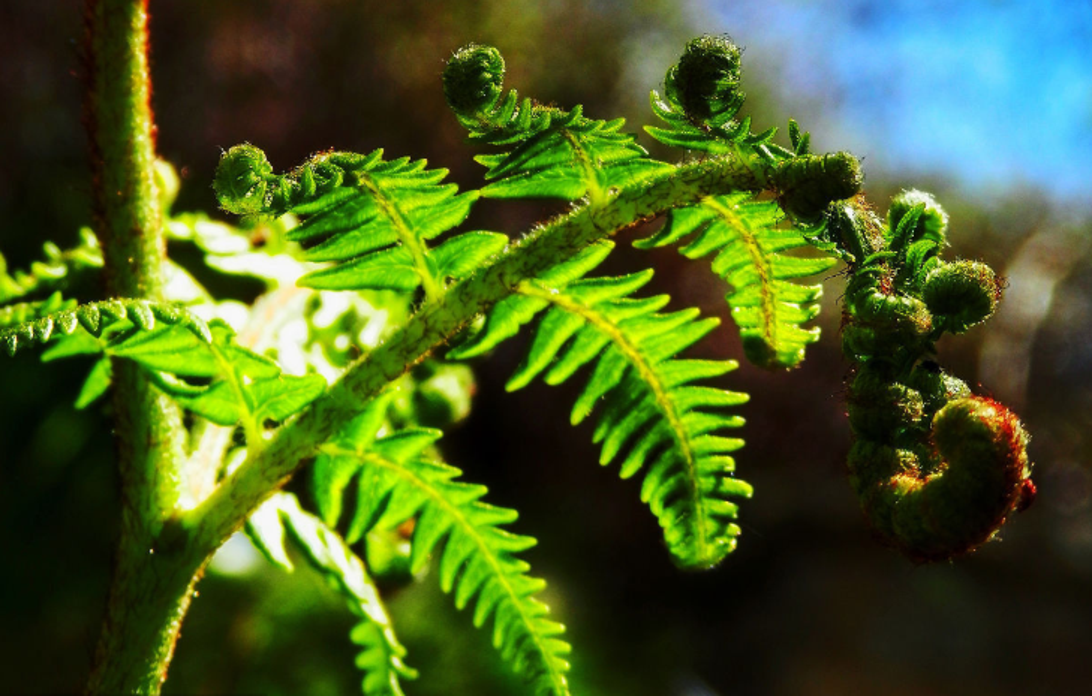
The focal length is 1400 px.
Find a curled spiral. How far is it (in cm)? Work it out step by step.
Position in the image: (918, 404)
Edges: (895, 201), (951, 557)
Span in the image = √((951 - 895)² + (557 - 201)²) = 360 px
Actual span ≈ 2.7 cm
Depth = focal length · actual span / span in the image = 1400 · 2.7 / 360 = 10.5 cm
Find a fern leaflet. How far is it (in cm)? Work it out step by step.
Position in the image: (635, 394)
Edges: (548, 274), (737, 535)
Span in the image = √((737 - 548)² + (535 - 274)²) = 322 px
Actual span ≈ 2.8 cm
Depth = focal length · actual span / span in the image = 1400 · 2.8 / 322 = 12.2 cm
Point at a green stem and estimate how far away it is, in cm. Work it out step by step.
Position in the image: (441, 330)
Edges: (184, 518), (733, 159)
Span in the image = √((733 - 184)² + (518 - 159)²) = 656 px
Actual span ≈ 5.6 cm
Depth = focal length · actual span / span in the image = 1400 · 5.6 / 656 = 12.0 cm
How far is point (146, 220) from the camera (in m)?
0.130
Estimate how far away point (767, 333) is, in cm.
11.8
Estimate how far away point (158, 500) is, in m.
0.125
